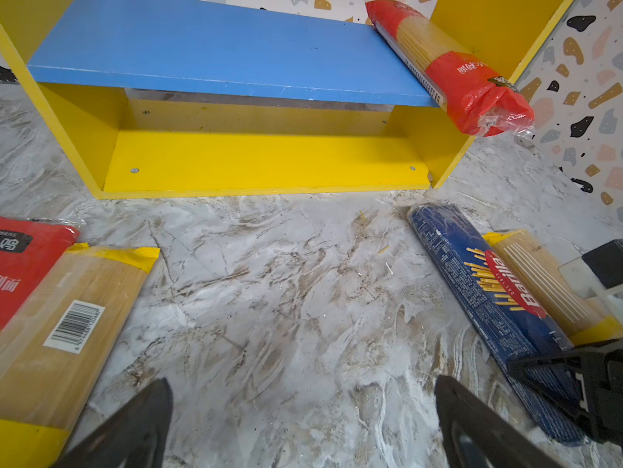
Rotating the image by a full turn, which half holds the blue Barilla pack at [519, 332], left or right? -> right
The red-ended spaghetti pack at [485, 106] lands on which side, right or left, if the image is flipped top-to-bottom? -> right
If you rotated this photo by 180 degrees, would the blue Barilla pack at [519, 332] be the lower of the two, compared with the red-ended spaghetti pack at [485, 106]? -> no
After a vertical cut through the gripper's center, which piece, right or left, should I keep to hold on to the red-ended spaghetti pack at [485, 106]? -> right
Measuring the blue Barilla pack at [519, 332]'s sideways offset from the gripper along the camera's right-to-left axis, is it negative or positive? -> negative
